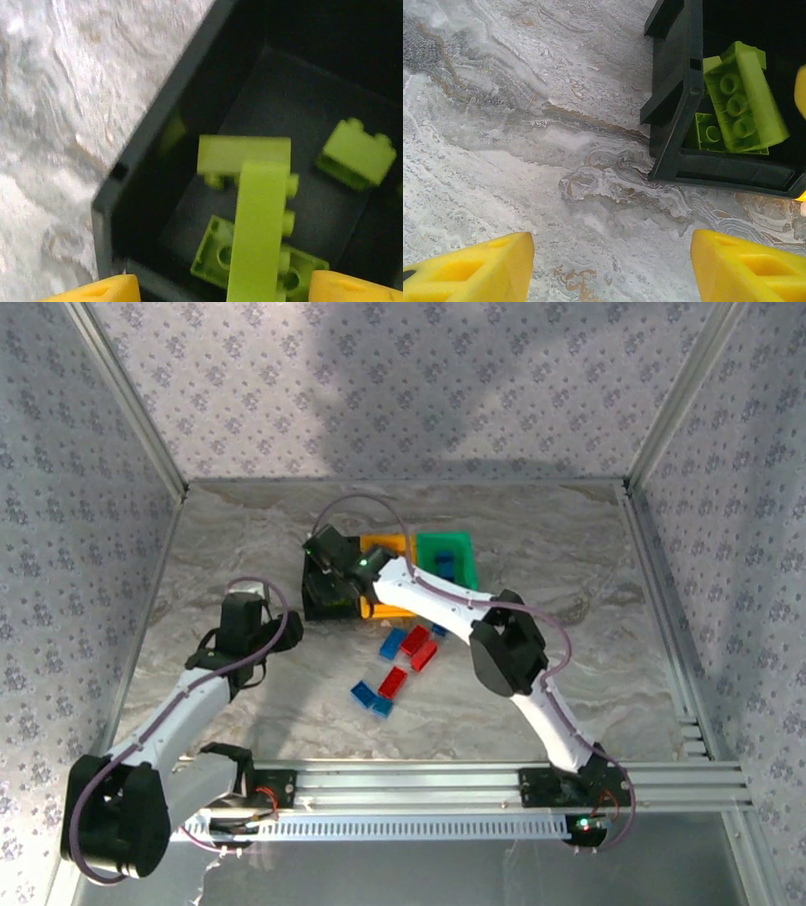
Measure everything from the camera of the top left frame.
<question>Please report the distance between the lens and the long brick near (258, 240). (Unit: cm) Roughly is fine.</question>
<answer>The long brick near (258, 240) sits 13 centimeters from the camera.</answer>
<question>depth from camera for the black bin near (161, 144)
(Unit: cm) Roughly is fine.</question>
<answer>The black bin near (161, 144) lies at roughly 14 centimeters from the camera.</answer>
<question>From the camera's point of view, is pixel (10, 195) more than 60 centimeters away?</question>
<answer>no</answer>
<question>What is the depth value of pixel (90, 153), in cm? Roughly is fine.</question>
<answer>The camera's distance to pixel (90, 153) comes out to 22 centimeters.</answer>
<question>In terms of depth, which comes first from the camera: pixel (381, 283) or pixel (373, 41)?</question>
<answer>Out of pixel (381, 283) and pixel (373, 41), closest to the camera is pixel (381, 283).</answer>
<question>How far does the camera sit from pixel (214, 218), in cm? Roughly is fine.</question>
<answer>By my estimate, pixel (214, 218) is 17 centimeters from the camera.</answer>
